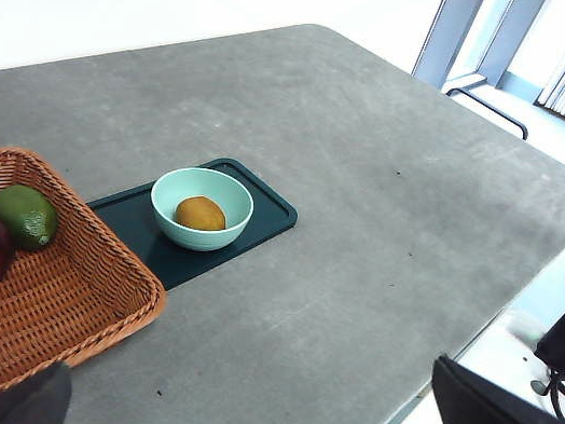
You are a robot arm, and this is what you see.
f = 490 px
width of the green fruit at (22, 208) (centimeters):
4.7
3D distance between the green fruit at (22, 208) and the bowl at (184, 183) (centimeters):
19.6
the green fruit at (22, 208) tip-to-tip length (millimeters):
72
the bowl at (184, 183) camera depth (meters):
0.622
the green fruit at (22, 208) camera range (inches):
19.7
